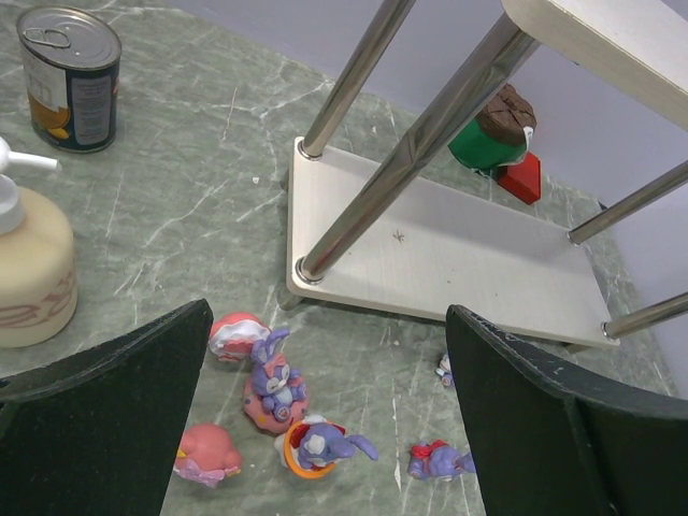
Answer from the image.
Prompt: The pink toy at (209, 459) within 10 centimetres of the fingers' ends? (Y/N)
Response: N

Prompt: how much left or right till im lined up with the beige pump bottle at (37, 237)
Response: left by 18.0 centimetres

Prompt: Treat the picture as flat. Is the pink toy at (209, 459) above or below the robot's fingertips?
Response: below

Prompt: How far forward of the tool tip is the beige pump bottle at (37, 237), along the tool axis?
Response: 8.7 centimetres

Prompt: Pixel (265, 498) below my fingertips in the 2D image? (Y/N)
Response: Y

